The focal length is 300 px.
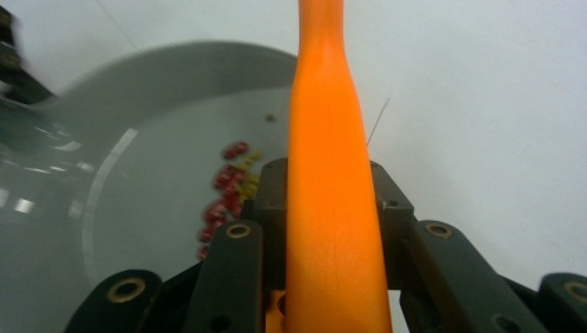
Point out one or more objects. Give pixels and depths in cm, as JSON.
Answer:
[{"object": "orange spatula", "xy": [331, 172], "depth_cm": 8.1}]

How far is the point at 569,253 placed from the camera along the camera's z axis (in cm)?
13.0

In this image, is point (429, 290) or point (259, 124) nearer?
point (429, 290)

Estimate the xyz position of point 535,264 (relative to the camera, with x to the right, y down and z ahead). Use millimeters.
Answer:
(104, 42, 129)

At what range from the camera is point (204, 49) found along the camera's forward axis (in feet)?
0.604

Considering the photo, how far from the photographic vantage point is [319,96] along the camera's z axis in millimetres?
93

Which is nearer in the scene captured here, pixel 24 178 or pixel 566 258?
pixel 566 258

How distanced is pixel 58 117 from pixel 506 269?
0.774ft

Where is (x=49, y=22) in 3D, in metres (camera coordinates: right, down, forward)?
(-0.212, -0.125, 0.260)

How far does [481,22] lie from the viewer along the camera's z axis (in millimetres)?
207

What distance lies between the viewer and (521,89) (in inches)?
6.94

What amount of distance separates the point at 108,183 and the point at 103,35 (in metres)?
0.147

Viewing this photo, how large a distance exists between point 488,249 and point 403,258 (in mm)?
85

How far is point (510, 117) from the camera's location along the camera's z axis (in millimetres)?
167

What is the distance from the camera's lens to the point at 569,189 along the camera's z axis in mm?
144

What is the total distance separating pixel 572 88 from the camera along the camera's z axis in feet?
0.568

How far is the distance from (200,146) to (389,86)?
0.121 metres

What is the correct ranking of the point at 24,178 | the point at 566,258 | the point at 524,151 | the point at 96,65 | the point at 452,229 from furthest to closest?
1. the point at 96,65
2. the point at 24,178
3. the point at 524,151
4. the point at 566,258
5. the point at 452,229
